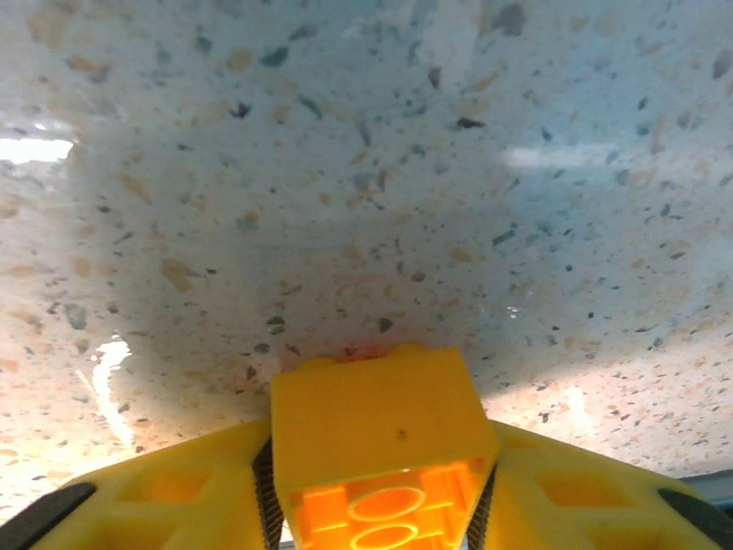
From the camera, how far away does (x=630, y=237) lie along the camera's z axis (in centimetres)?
7.3

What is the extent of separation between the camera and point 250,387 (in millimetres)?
81

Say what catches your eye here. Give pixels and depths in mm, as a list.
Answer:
- orange-yellow lego [372, 413]: 68 mm

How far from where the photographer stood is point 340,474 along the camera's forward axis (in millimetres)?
61

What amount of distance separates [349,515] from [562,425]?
0.072 m

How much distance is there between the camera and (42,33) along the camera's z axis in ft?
0.133

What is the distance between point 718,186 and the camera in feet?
0.225

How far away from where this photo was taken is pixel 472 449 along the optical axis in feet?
0.210

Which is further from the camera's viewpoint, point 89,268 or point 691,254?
point 691,254

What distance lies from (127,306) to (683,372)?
12.3 centimetres

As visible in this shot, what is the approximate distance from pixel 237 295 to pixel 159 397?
0.028 metres

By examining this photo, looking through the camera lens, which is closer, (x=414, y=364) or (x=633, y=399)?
(x=414, y=364)

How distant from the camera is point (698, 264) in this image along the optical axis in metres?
0.081

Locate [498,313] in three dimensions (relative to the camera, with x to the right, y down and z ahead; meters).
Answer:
(0.024, 0.007, 0.080)

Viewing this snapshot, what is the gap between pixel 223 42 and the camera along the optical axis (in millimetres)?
44

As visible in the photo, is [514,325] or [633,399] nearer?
[514,325]

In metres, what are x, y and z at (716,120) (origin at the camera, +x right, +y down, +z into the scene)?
(0.048, -0.021, 0.060)

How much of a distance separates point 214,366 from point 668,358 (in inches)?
3.90
